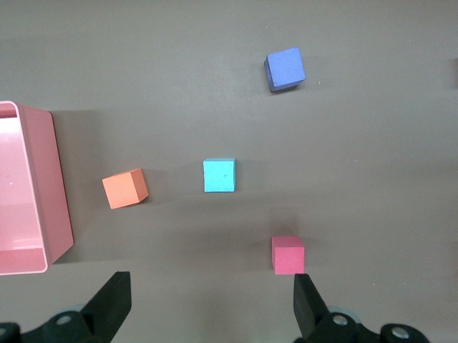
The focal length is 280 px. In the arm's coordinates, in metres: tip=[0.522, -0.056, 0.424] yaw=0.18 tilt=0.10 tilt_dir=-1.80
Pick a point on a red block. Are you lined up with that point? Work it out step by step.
Red block: pixel (288, 249)
Where the gripper would land: (233, 172)
Gap right in the image ≈ 0.108 m
Gap up in the image ≈ -0.157 m
Image right, in the arm's axes = (cos(yaw), sin(yaw)) = (cos(0.18), sin(0.18)) = (0.984, 0.179)
Image up, in the arm's axes = (-sin(yaw), cos(yaw)) = (-0.179, 0.984)
Move = gap right · image right + gap up · image up = 0.108 · (0.984, 0.179) + (-0.157) · (-0.179, 0.984) = (0.134, -0.135) m
Target = tip + move = (0.522, -0.056) + (0.134, -0.135) = (0.656, -0.191) m
Length of the move = √(0.134² + (-0.135)²) = 0.190 m
Lined up (within 0.02 m)? 0.190 ≥ 0.02, so no
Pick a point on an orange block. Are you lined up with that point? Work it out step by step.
Orange block: pixel (126, 189)
Where the gripper would land: (233, 172)
Gap right in the image ≈ -0.209 m
Gap up in the image ≈ -0.029 m
Image right, in the arm's axes = (cos(yaw), sin(yaw)) = (cos(0.18), sin(0.18)) = (0.984, 0.179)
Image up, in the arm's axes = (-sin(yaw), cos(yaw)) = (-0.179, 0.984)
Move = gap right · image right + gap up · image up = -0.209 · (0.984, 0.179) + (-0.029) · (-0.179, 0.984) = (-0.200, -0.066) m
Target = tip + move = (0.522, -0.056) + (-0.200, -0.066) = (0.322, -0.122) m
Length of the move = √((-0.200)² + (-0.066)²) = 0.211 m
Lined up (within 0.02 m)? 0.211 ≥ 0.02, so no
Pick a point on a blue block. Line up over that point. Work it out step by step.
Blue block: pixel (285, 73)
Where the gripper would land: (233, 172)
Gap right in the image ≈ 0.098 m
Gap up in the image ≈ 0.181 m
Image right, in the arm's axes = (cos(yaw), sin(yaw)) = (cos(0.18), sin(0.18)) = (0.984, 0.179)
Image up, in the arm's axes = (-sin(yaw), cos(yaw)) = (-0.179, 0.984)
Move = gap right · image right + gap up · image up = 0.098 · (0.984, 0.179) + 0.181 · (-0.179, 0.984) = (0.064, 0.196) m
Target = tip + move = (0.522, -0.056) + (0.064, 0.196) = (0.586, 0.140) m
Length of the move = √(0.064² + 0.196²) = 0.206 m
Lined up to begin with (within 0.02 m)? 0.206 ≥ 0.02, so no
